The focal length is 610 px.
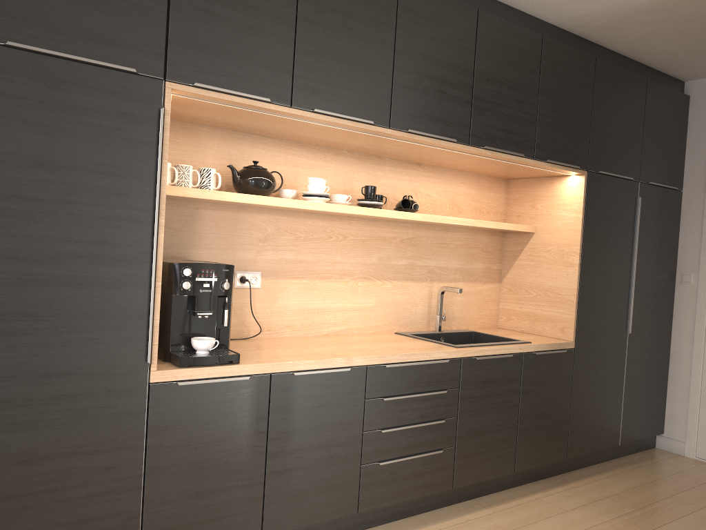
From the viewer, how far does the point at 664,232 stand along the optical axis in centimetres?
433

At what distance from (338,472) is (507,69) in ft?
7.28

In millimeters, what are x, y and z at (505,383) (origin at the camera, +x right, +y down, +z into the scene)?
(845, 657, 3399)

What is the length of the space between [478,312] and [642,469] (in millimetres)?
1486

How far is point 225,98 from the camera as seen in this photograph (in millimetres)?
2328

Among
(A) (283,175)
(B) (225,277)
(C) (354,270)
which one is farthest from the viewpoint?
(C) (354,270)

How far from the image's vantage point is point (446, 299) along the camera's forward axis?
12.9 ft

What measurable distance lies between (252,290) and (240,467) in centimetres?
94

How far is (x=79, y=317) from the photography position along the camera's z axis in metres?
2.07

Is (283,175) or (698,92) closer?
(283,175)

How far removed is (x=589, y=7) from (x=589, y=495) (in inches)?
107

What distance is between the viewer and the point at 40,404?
201cm

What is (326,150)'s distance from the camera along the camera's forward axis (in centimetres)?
331

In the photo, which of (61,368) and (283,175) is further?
(283,175)

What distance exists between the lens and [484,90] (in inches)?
124

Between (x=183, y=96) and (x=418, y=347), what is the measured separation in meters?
1.68

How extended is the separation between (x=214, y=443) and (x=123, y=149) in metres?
1.15

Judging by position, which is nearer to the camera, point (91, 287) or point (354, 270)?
point (91, 287)

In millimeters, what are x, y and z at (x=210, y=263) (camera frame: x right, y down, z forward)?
(-569, -4, 2445)

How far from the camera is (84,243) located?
6.76 feet

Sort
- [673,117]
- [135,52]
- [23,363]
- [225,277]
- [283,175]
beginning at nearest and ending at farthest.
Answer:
[23,363], [135,52], [225,277], [283,175], [673,117]

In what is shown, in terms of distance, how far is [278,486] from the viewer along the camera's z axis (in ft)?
8.43

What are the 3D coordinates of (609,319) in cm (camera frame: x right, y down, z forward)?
(167, 35, 398)
